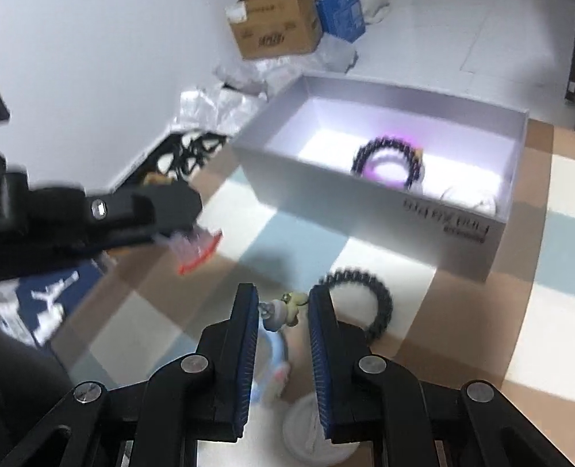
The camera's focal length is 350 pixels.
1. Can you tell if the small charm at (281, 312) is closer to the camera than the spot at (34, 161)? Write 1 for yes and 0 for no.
1
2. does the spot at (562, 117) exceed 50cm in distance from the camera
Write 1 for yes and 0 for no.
1
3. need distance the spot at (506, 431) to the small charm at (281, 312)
8.4cm
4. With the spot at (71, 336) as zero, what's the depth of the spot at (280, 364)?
-5.9cm
